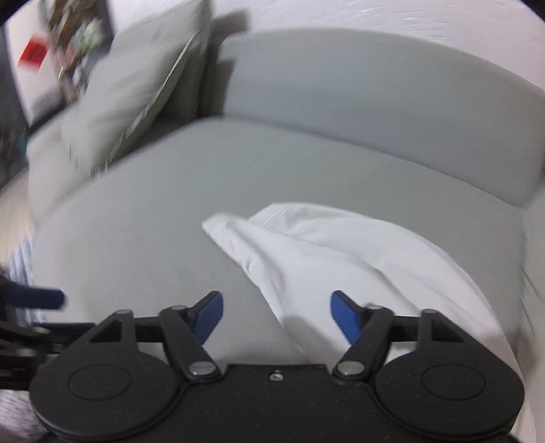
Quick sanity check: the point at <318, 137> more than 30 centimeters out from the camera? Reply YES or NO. YES
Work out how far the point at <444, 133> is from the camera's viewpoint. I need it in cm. 41.0 centimeters
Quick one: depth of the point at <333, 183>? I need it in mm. 381 millimeters
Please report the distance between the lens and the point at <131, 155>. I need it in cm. 61.1 centimeters
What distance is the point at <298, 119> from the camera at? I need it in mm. 606 millimeters
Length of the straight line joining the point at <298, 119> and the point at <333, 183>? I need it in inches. 12.5 inches
